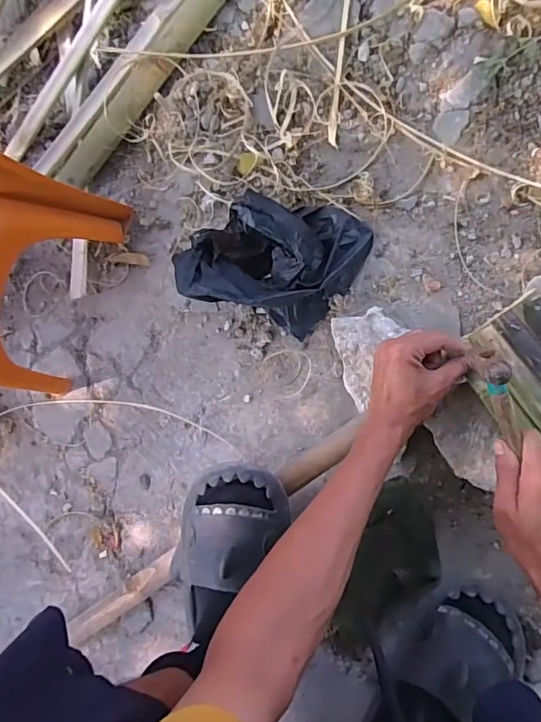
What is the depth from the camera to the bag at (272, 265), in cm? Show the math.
Edge pixels: (196, 232), (348, 290)
True size across the line of sight ~ 20.6 cm
Size in the image = sqrt((348 - 196)**2 + (290 - 232)**2) = 163 px
Focal length ~ 480 px
Depth = focal length * true size / size in the image = 480 * 20.6 / 163 = 60.7 cm
